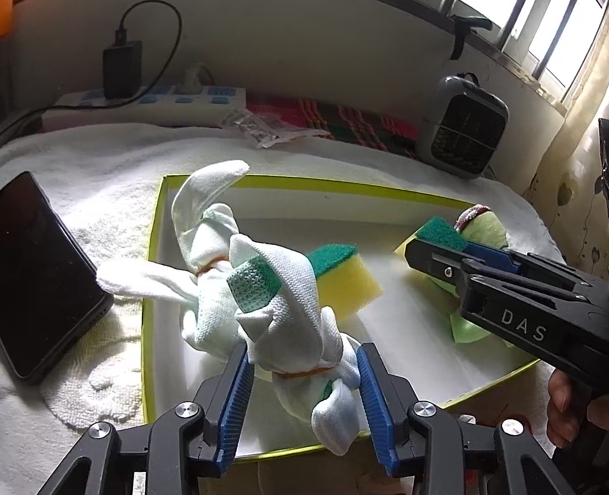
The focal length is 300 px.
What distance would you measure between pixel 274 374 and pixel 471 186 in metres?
0.377

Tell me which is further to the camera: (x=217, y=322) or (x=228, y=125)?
(x=228, y=125)

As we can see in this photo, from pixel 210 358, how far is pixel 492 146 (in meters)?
0.415

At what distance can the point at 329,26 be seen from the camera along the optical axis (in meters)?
0.350

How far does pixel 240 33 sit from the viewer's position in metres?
0.336

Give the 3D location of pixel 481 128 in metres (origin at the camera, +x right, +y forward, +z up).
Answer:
(0.231, 0.328, 0.161)

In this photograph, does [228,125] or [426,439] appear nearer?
[426,439]

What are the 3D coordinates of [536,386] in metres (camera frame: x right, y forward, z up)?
(0.187, 0.170, -0.106)

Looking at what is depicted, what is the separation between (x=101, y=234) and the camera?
158 millimetres

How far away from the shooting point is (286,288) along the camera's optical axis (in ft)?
0.308

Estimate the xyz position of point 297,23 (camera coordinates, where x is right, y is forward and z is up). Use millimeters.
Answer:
(-9, 340, 316)

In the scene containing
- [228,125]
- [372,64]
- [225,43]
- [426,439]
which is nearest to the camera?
[426,439]

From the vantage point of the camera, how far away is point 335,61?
394mm

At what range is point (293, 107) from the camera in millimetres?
394

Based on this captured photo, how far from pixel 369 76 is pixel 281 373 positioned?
0.462 metres

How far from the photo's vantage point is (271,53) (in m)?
0.369

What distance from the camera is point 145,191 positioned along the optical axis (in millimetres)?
189

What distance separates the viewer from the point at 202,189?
0.144 metres

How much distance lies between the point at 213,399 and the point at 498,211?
1.266ft

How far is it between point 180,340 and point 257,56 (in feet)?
1.298

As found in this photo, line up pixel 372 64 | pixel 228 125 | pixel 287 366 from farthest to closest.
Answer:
pixel 372 64 > pixel 228 125 > pixel 287 366

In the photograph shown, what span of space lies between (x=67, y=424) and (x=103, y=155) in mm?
219

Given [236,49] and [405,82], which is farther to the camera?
[405,82]
